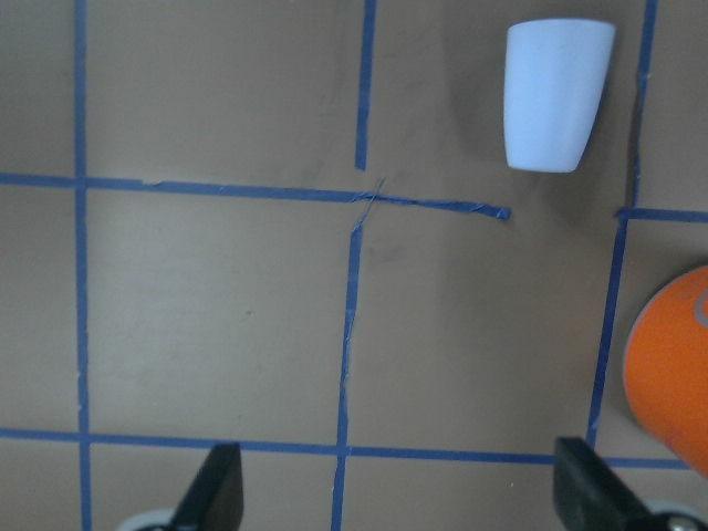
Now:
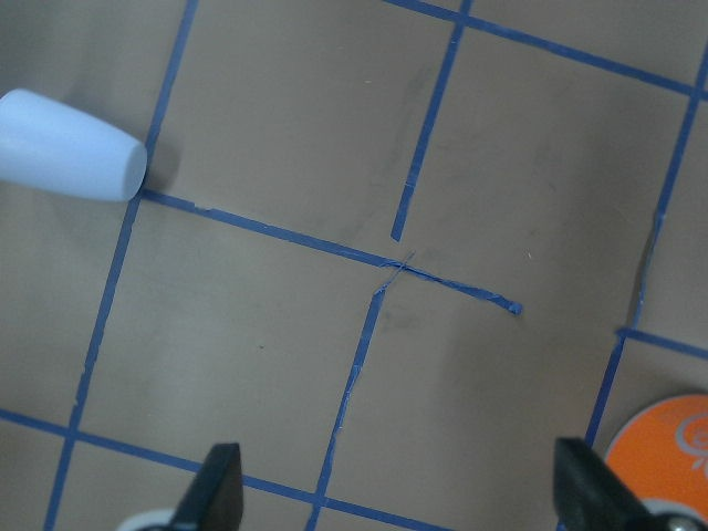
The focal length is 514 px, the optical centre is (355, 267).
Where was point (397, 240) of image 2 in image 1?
[363, 170]
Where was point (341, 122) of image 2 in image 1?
[273, 55]
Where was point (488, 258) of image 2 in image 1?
[463, 167]
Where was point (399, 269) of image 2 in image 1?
[372, 200]
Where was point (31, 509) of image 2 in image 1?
[67, 516]
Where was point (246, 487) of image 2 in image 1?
[268, 452]
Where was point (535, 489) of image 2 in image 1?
[561, 394]
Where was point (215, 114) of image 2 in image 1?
[137, 79]
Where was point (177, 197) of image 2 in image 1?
[123, 178]
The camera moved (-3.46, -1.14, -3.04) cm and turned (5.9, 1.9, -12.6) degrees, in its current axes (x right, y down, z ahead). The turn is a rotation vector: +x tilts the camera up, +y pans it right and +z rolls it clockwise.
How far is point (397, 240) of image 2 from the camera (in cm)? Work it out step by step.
In image 1: (363, 170)
Lens distortion: small
Corrected for the turn = (363, 170) rotated by (-5.9, -1.9, 12.6) degrees = (361, 226)
Disparity in x = 361 - 397 = -36 px
Pixels from centre = 361 - 355 = 6 px
Depth = (focal length * move right - pixels from centre * move ahead) / disparity = (514 * (-3.46) - 6 * (-3.04)) / (-36) = (-1778.44 - (-18.24)) / (-36) = -1760.2 / (-36) = 48.9 cm
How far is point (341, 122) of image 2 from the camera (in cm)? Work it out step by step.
In image 1: (273, 55)
Lens distortion: small
Corrected for the turn = (273, 55) rotated by (-5.9, -1.9, 12.6) degrees = (300, 100)
Disparity in x = 300 - 341 = -41 px
Pixels from centre = 300 - 355 = -55 px
Depth = (focal length * move right - pixels from centre * move ahead) / disparity = (514 * (-3.46) - (-55) * (-3.04)) / (-41) = (-1778.44 - 167.2) / (-41) = -1945.64 / (-41) = 47.5 cm
